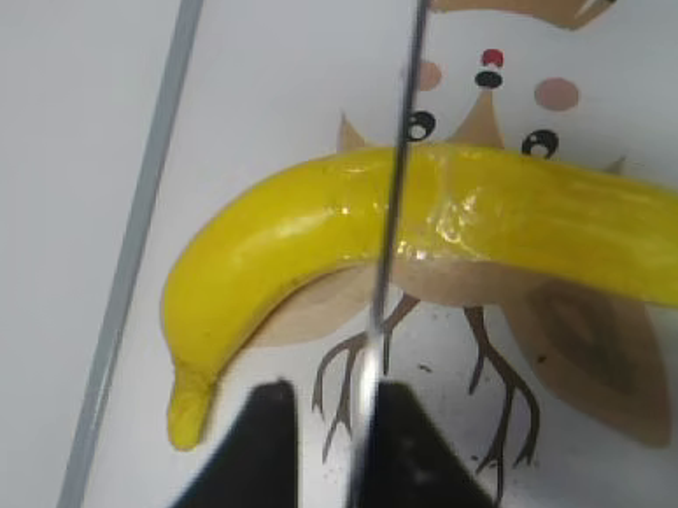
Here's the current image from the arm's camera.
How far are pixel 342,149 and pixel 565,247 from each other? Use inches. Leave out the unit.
3.2
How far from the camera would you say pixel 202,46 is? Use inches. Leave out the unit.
11.3
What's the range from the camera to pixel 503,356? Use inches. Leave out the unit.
10.2
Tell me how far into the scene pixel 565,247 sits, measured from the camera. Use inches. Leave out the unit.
9.1
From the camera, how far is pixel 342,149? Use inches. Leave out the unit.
10.9
